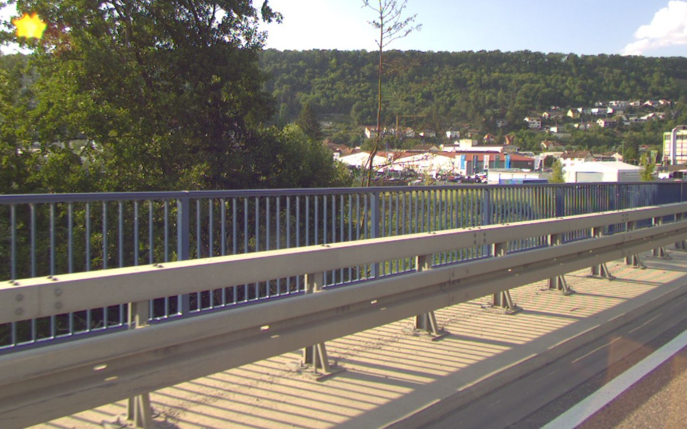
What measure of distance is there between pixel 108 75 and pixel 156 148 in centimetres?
229

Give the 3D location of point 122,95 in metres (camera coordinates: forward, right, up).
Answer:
(13.84, -5.86, 3.04)

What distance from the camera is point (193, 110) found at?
17.7 m

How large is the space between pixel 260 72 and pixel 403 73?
6301mm

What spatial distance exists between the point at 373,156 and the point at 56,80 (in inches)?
496

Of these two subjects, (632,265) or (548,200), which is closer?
(632,265)

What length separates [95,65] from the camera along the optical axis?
40.6 feet

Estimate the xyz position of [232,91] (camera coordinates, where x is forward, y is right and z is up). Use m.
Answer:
(15.96, -3.30, 3.52)

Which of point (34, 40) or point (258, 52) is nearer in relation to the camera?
point (34, 40)

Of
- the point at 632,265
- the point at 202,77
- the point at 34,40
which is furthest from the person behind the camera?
the point at 202,77

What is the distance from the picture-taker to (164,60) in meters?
15.2

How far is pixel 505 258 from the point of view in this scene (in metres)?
8.49

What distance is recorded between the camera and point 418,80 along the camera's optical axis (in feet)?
73.9

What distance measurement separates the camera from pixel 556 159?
53.1m

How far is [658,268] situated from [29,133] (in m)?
14.4

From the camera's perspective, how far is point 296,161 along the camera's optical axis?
59.9 ft

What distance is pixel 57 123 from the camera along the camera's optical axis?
1236cm

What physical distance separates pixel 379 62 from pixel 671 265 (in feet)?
47.2

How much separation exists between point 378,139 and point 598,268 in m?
14.4

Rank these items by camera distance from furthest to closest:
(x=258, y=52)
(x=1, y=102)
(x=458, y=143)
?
(x=458, y=143) → (x=258, y=52) → (x=1, y=102)

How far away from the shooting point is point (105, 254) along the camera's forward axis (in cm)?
1357

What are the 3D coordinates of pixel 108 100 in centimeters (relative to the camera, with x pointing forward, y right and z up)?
(1370, -620, 289)

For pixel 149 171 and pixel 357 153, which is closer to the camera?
pixel 149 171
